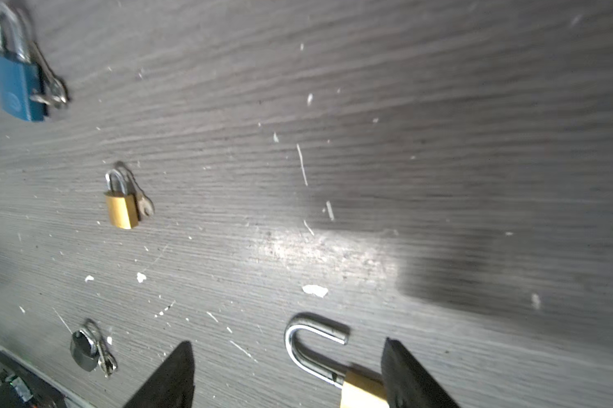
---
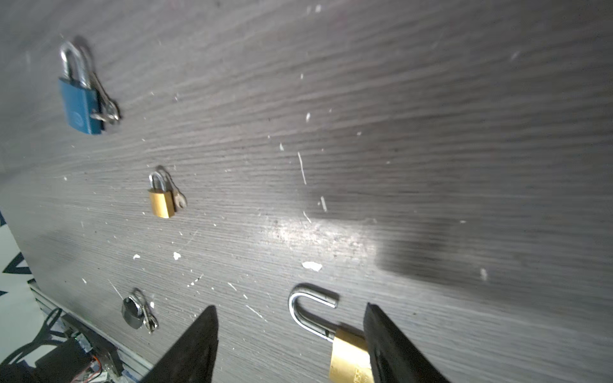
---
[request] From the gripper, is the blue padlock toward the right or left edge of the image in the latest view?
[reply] left
